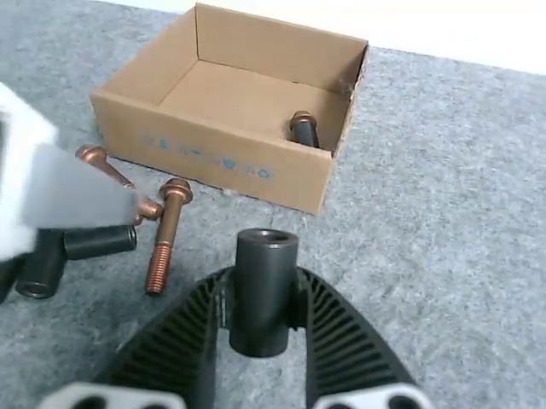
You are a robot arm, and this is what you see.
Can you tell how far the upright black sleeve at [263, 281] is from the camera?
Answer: Maybe 11.2 centimeters.
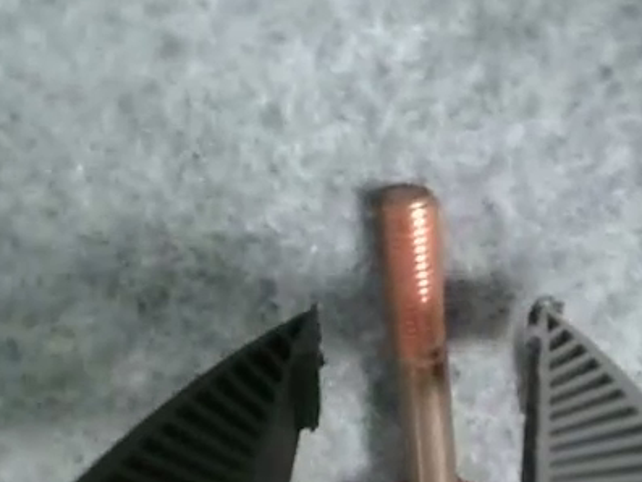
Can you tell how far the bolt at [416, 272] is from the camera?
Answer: Maybe 11.8 centimeters.
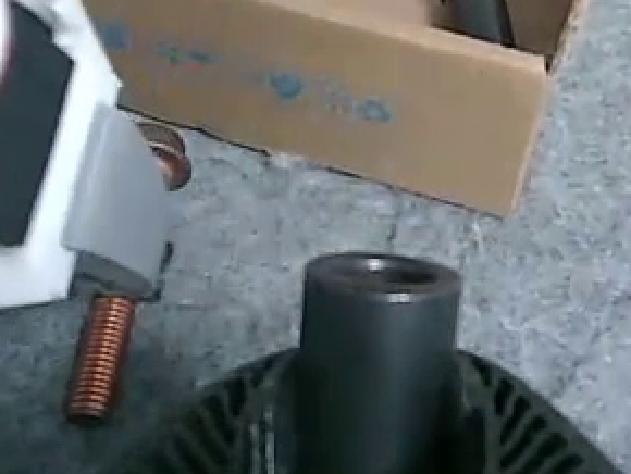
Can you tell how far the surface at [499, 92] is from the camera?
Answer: Maybe 21.3 centimeters.
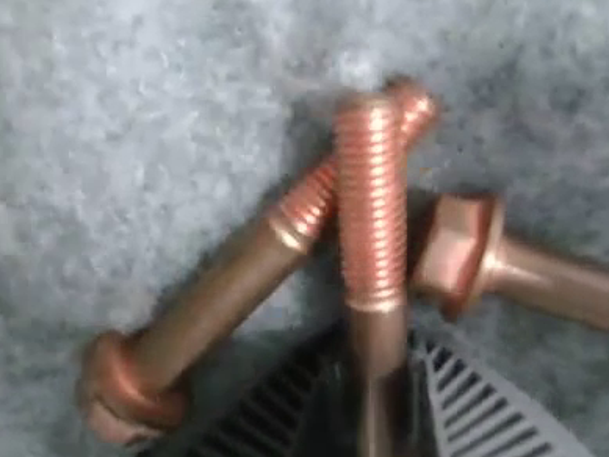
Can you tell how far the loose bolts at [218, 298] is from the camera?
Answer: Maybe 11.3 centimeters.
